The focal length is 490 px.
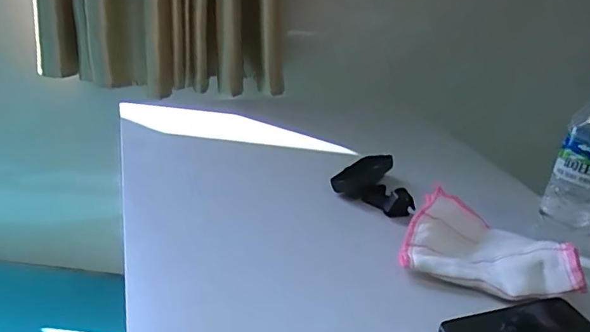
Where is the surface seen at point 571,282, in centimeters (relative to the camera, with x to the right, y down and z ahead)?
(27.4, 11.5, 48.8)

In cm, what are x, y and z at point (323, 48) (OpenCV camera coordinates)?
(9.0, -36.6, 151.8)

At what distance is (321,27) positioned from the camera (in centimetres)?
145.9

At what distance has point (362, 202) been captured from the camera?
668 mm

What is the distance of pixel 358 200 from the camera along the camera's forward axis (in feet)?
2.198

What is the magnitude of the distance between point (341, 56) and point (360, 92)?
0.134 meters

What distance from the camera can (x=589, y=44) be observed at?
4.513 ft

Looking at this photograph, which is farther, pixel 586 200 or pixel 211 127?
pixel 211 127

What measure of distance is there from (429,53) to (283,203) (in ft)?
3.191

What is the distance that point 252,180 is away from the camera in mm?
711

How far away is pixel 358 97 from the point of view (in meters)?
1.588

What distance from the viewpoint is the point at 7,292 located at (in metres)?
1.399

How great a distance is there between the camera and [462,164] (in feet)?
4.897

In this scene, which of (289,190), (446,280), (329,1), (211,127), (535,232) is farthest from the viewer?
(329,1)

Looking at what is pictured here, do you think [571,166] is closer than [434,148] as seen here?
Yes

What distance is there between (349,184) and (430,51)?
0.948 metres

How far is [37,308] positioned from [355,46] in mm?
1197

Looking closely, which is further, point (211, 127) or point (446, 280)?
point (211, 127)

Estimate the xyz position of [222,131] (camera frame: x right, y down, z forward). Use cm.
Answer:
(-13.1, -6.3, 87.5)

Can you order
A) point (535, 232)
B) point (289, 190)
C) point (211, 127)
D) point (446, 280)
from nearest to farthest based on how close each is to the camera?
point (446, 280), point (535, 232), point (289, 190), point (211, 127)

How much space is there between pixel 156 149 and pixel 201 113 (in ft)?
0.554

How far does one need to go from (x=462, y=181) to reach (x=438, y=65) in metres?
0.378

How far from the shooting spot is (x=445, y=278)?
528 mm
